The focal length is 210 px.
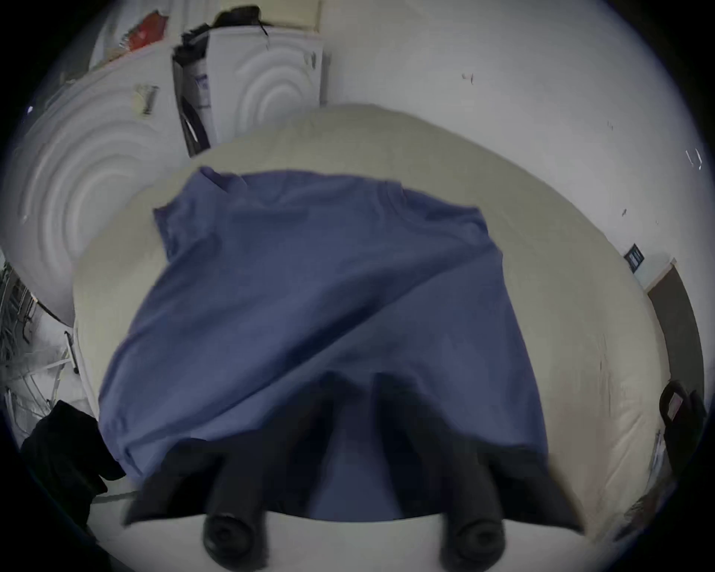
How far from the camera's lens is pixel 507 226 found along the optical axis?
23.3 centimetres

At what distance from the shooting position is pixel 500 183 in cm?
32.6

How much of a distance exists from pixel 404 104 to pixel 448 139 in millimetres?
436

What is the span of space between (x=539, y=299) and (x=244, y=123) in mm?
821

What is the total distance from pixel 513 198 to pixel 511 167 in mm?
300

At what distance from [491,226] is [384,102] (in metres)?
0.87

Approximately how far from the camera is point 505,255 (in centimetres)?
20.0

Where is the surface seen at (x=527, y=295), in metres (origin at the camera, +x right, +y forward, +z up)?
(0.176, 0.174, -0.009)

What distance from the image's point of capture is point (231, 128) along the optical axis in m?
0.44

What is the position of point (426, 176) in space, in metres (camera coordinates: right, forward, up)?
(0.098, 0.268, 0.159)

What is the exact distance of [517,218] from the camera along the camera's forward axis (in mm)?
253

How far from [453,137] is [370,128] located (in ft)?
0.98

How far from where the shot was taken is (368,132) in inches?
14.20

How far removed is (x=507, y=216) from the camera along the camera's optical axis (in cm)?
24.9

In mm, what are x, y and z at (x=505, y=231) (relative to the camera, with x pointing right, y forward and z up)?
(192, 226, 73)

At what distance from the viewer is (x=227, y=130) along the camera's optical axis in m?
0.43

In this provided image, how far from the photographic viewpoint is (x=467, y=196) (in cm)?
25.5
